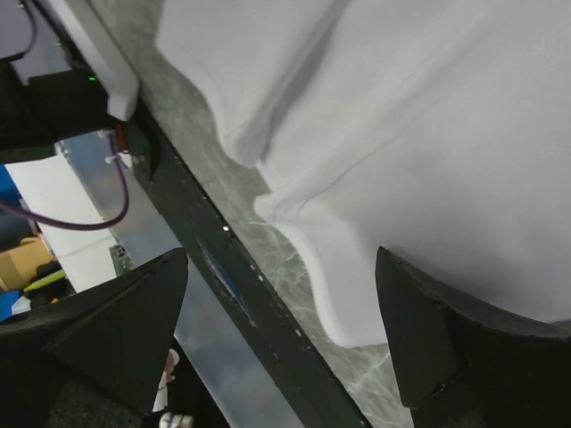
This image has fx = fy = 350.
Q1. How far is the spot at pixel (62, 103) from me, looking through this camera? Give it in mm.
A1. about 325 millimetres

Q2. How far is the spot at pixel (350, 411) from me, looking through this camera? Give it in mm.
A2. about 264 millimetres

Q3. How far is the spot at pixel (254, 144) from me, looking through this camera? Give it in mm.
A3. about 196 millimetres

